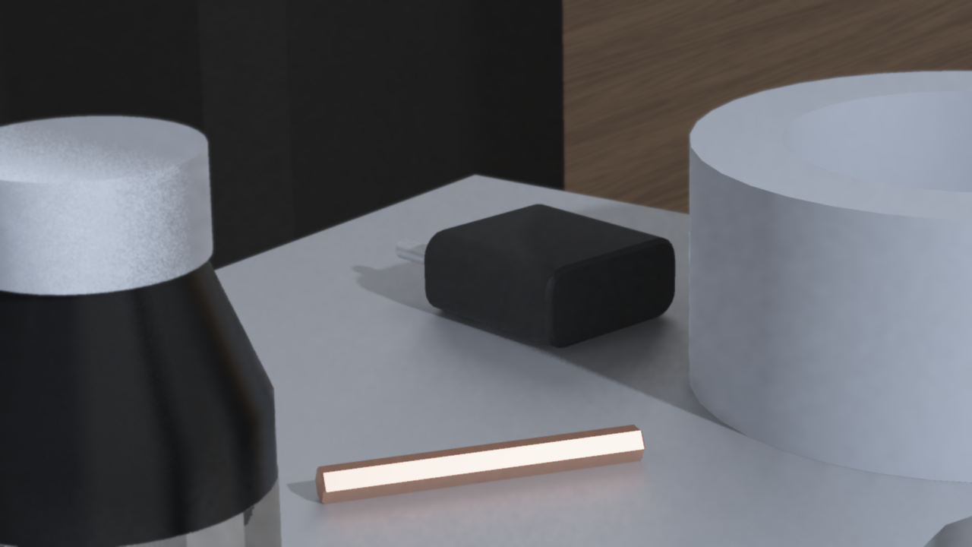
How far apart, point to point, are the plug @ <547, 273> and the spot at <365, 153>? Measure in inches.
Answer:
49.9 inches
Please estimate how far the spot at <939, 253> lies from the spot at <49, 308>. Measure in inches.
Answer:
8.2 inches
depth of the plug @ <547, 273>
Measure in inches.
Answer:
21.8 inches
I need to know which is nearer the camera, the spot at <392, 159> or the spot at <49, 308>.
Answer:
the spot at <49, 308>
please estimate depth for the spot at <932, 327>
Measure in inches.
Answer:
18.9 inches
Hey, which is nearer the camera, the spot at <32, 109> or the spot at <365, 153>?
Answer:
the spot at <365, 153>
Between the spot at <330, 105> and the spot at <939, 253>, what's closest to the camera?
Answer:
the spot at <939, 253>
